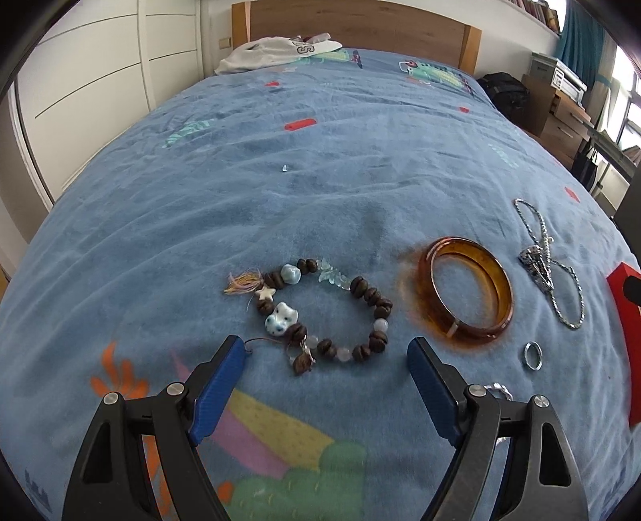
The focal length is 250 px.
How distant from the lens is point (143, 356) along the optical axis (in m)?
0.108

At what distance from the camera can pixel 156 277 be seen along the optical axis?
136 millimetres

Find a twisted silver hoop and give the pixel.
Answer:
(499,388)

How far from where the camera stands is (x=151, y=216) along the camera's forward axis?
16.9 cm

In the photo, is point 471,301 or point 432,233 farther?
point 432,233

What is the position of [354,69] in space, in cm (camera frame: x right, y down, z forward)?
(11.7, -80.9, 72.7)

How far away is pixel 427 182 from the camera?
0.203 metres

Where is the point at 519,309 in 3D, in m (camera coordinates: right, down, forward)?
(0.141, 0.027, 0.137)

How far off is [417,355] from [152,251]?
0.594ft

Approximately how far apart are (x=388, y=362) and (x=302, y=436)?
0.184ft

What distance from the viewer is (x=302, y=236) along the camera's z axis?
15.9 centimetres

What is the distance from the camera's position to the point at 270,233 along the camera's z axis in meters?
0.159

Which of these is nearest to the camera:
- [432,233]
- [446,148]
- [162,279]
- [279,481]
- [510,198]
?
[279,481]

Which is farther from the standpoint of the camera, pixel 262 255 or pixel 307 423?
pixel 262 255

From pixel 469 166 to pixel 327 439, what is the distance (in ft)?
1.032

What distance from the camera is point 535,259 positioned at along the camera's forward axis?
156mm

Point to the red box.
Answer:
[624, 321]

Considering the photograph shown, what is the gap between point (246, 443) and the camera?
91mm

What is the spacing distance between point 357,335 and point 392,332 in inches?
0.77
